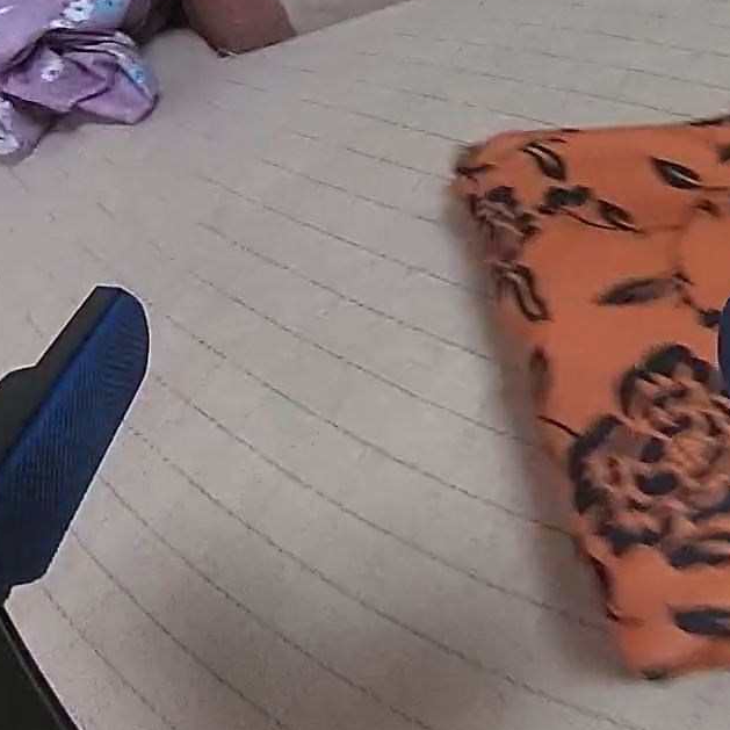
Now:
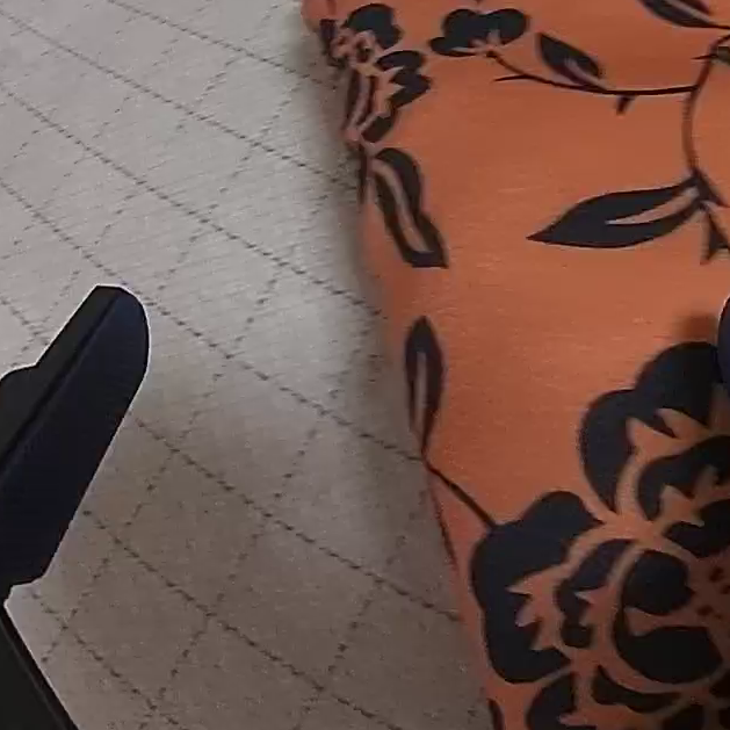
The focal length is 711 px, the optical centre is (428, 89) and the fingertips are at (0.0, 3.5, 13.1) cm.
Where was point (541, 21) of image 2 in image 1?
[598, 192]
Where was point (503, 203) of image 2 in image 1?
[580, 290]
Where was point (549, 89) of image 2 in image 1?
[602, 230]
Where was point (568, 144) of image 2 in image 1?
[612, 257]
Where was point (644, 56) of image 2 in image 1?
[656, 208]
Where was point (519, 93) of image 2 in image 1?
[585, 231]
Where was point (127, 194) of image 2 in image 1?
[333, 304]
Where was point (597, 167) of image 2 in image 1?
[627, 268]
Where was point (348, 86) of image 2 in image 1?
[488, 233]
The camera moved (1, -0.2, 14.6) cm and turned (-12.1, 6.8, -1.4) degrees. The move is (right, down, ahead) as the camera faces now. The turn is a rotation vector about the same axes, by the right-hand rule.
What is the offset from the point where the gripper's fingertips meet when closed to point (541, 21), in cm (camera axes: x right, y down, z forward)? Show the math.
Same point in image 1: (598, 192)
Lens distortion: too large to triangulate
Depth by eye ≈ 19.3 cm
Right of the camera = (x − centre x) × depth / focal length = (541 − 428) × 19.3 / 711 = 3.1 cm
Down from the camera = (y − centre y) × depth / focal length = (21 − 89) × 19.3 / 711 = -1.8 cm
Offset = (right, down, depth) − fingertips = (3.1, -1.8, 19.3) − (0.0, 3.5, 13.1) = (3.1, -5.3, 6.2) cm
Would closing now pinch that exact spot? no
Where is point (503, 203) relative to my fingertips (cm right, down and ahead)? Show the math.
Same point in image 1: (580, 290)
Lens distortion: too large to triangulate
Depth by eye ≈ 14.3 cm
Right of the camera = (x − centre x) × depth / focal length = (503 − 428) × 14.3 / 711 = 1.5 cm
Down from the camera = (y − centre y) × depth / focal length = (203 − 89) × 14.3 / 711 = 2.3 cm
Offset = (right, down, depth) − fingertips = (1.5, 2.3, 14.3) − (0.0, 3.5, 13.1) = (1.5, -1.2, 1.2) cm
Would closing now pinch that exact spot? maybe
